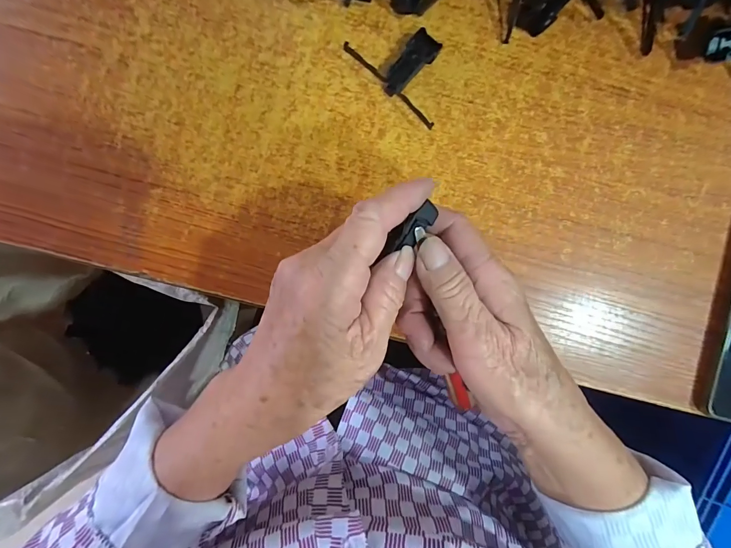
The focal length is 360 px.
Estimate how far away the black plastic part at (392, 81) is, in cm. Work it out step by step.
Edges: (344, 42), (433, 125)
Physical size ≈ 9.0 cm
Size in the image = √((433 − 344)² + (125 − 42)²) = 122 px
Distance = focal length × physical size ÷ size in the image = 360 × 9.0 ÷ 122 = 26.6 cm
